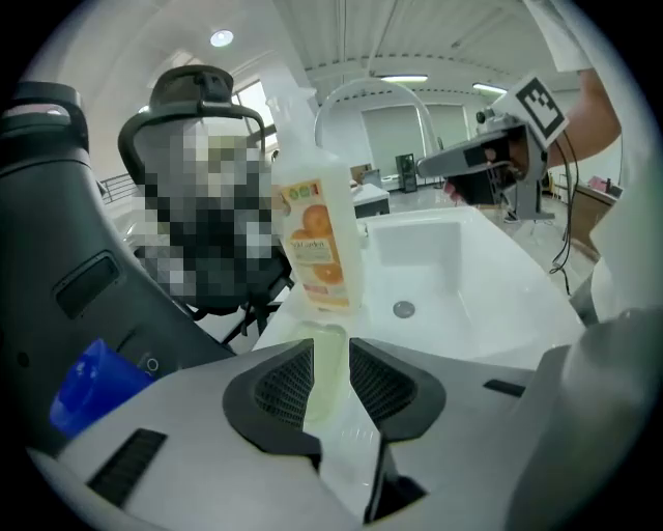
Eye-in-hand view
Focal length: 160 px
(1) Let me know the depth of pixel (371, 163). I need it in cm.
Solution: Roughly 407.7 centimeters.
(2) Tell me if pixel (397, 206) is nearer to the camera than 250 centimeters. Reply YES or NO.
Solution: NO.
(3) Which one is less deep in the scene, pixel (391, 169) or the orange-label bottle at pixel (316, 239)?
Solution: The orange-label bottle at pixel (316, 239).
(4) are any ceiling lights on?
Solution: yes, they're lit
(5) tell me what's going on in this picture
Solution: a gripper with dark pads is in front of a tall bottle with oranges on its label, beside a white sink in a bright room with a chair in the background.
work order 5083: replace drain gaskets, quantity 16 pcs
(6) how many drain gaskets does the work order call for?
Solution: 16 pcs
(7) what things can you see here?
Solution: a bottle, a white sink, a blue cup, a chair and a gripper
